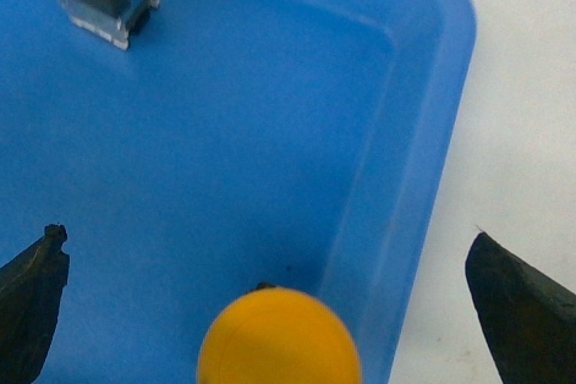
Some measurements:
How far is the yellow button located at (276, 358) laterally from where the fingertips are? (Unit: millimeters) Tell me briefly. That's 3 mm to the right.
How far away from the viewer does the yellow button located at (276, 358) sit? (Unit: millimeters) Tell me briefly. The camera is 116 mm from the yellow button located at (276, 358).
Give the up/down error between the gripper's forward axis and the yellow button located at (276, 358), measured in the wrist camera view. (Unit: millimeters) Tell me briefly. Approximately 31 mm down.
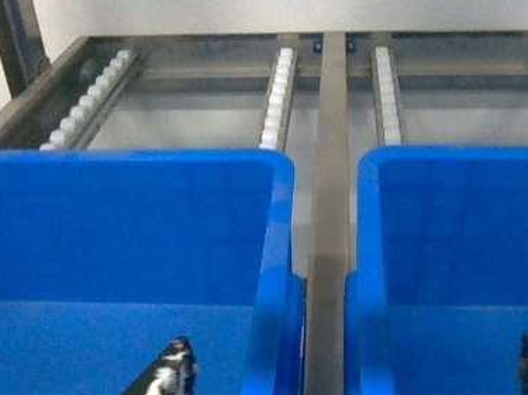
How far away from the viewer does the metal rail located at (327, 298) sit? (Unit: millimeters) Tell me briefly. The camera is 487 mm from the metal rail located at (327, 298).
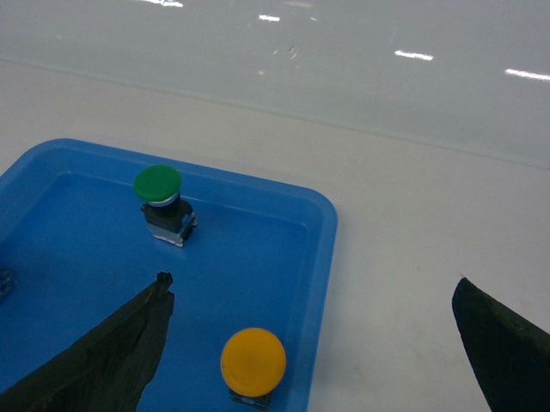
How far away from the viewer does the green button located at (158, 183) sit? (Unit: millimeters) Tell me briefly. The camera is 276 mm from the green button located at (158, 183).
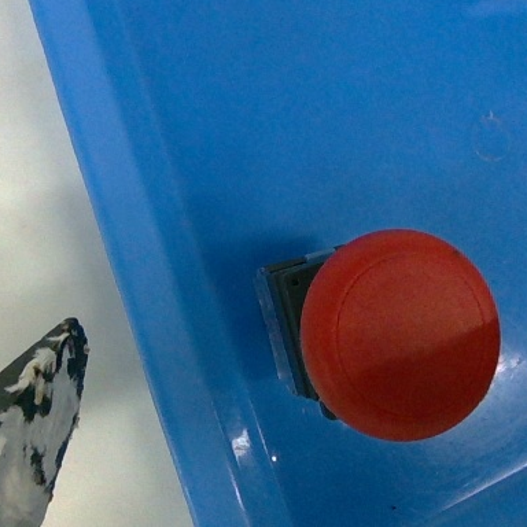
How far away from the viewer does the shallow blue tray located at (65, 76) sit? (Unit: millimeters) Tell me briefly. The camera is 141 mm from the shallow blue tray located at (65, 76).
